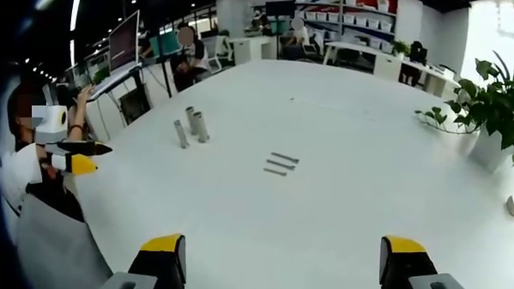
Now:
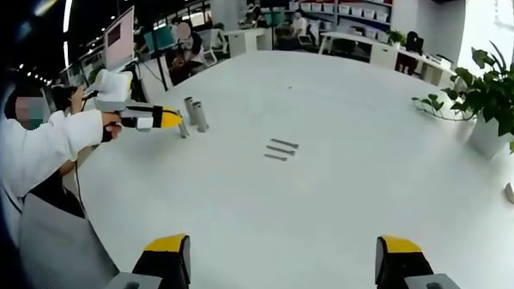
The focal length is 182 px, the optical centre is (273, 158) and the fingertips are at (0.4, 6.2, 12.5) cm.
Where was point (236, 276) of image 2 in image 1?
[233, 283]
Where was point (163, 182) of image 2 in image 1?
[162, 191]
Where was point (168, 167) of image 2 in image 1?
[168, 177]
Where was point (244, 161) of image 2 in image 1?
[243, 174]
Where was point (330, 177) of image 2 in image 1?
[330, 192]
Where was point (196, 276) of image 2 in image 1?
[193, 279]
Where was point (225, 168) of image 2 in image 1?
[224, 180]
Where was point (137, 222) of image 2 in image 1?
[135, 228]
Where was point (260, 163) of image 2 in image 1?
[260, 177]
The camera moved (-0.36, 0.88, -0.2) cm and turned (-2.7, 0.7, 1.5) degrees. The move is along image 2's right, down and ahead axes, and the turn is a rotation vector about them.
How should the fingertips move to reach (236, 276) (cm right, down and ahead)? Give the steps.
Same point in image 1: (233, 283)
Lens distortion: too large to triangulate
Depth ≈ 16.8 cm
Right of the camera ≈ -4.1 cm
Down from the camera ≈ 13.2 cm
From the fingertips = (right, down, depth) - fingertips = (-4.1, 13.2, 16.8) - (0.4, 6.2, 12.5) = (-4.5, 7.0, 4.3) cm
If I closed now, would that point be between the fingertips? no
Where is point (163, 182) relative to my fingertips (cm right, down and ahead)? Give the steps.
Same point in image 1: (162, 191)
Lens distortion: too large to triangulate
Depth ≈ 27.1 cm
Right of the camera ≈ -19.0 cm
Down from the camera ≈ 4.2 cm
From the fingertips = (right, down, depth) - fingertips = (-19.0, 4.2, 27.1) - (0.4, 6.2, 12.5) = (-19.4, -2.0, 14.6) cm
If I closed now, would that point be between the fingertips? no
